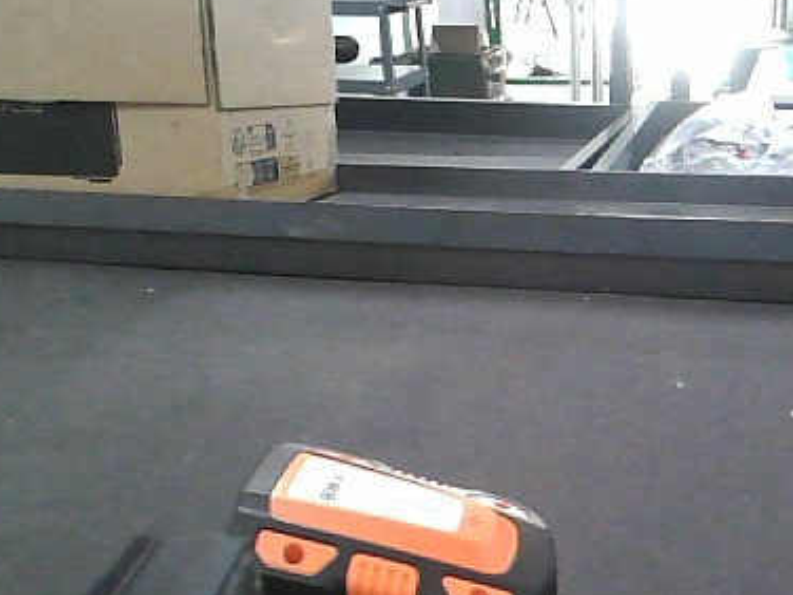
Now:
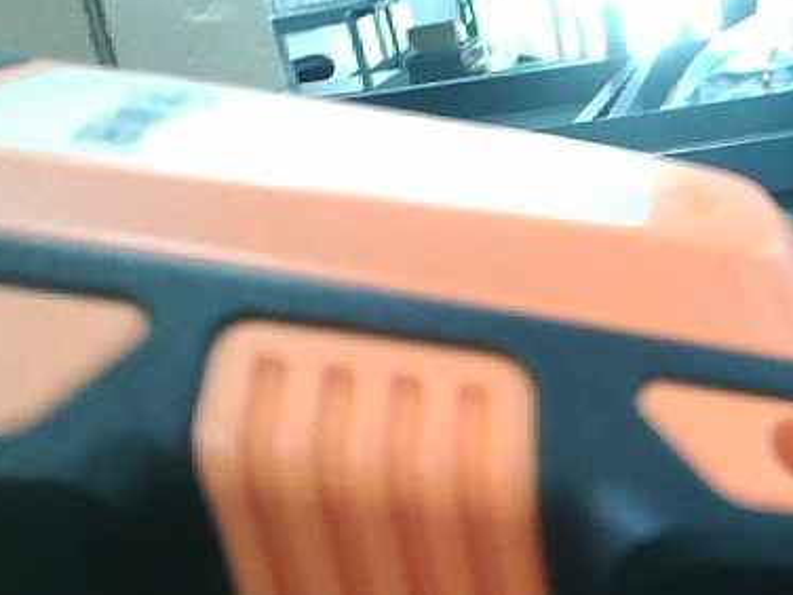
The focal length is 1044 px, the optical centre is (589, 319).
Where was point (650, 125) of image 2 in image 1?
[624, 185]
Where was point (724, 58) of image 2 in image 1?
[707, 125]
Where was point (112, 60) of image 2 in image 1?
[214, 69]
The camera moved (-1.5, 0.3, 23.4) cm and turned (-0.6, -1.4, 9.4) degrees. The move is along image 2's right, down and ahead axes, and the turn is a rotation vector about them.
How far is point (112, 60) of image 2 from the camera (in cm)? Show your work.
In image 1: (214, 69)
Lens distortion: small
With the camera's turn undone = (214, 69) rotated by (0.6, 1.4, -9.4) degrees = (205, 122)
Shift in x = 205 - 112 = 93 px
Pixels from centre = 205 - 589 = -384 px
Depth = (focal length * move right - pixels from centre * move ahead) / shift = (1044 * (-1.5) - (-384) * 23.4) / 93 = (-1566 - (-8985.6)) / 93 = 7419.6 / 93 = 79.8 cm
